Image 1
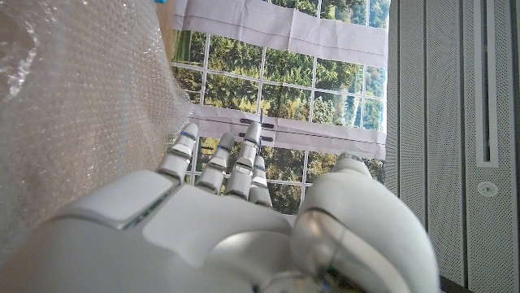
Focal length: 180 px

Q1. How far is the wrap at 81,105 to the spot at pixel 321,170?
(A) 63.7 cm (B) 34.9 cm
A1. A

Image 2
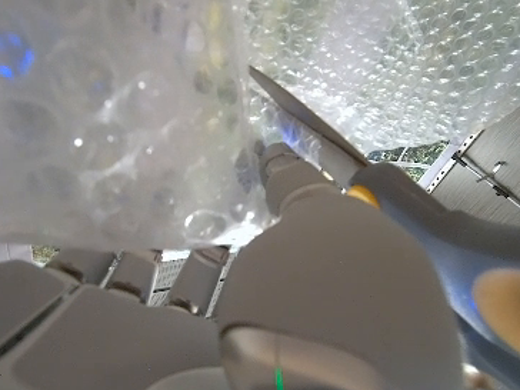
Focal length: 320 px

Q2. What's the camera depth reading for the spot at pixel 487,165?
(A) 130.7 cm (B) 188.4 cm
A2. B

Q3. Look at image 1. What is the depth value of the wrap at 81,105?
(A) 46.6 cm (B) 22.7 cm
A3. B

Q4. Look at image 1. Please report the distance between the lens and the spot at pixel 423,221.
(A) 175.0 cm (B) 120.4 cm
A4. B

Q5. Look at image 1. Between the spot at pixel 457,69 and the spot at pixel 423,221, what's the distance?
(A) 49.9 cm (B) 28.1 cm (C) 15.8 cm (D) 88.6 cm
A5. D

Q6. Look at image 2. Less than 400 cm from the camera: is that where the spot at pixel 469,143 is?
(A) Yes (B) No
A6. A

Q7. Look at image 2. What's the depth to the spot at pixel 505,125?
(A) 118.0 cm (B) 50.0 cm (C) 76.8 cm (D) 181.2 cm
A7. D

